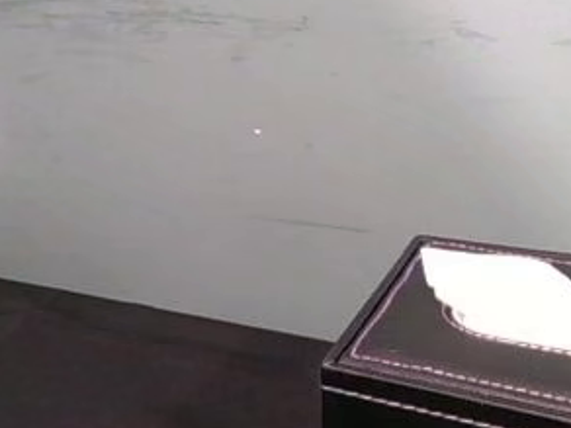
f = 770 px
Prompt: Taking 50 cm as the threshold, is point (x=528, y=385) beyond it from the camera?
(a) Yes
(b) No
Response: b

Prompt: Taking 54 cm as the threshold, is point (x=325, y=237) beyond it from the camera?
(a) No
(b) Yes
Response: b

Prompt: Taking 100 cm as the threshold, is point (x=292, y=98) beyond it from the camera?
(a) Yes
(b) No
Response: b

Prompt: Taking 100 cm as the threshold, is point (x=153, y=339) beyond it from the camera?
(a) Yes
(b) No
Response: b

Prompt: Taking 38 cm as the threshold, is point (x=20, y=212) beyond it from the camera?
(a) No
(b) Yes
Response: b

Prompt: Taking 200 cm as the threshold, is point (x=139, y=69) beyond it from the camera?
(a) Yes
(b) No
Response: b

